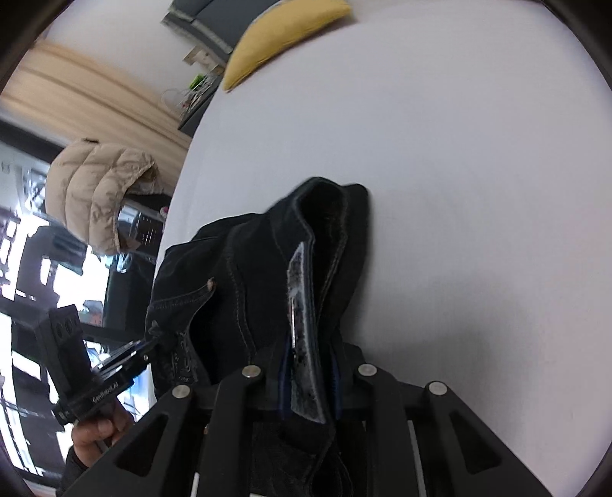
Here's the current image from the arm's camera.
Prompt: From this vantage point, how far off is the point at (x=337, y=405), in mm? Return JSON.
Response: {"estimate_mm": 66}

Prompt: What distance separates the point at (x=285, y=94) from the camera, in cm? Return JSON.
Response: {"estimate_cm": 31.1}

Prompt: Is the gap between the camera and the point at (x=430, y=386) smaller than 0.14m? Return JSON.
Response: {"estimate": true}

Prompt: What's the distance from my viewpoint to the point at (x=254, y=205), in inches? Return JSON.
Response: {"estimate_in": 9.9}

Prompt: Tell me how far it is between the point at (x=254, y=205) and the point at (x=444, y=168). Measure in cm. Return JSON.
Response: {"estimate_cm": 19.3}

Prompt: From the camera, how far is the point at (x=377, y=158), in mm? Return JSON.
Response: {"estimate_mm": 171}

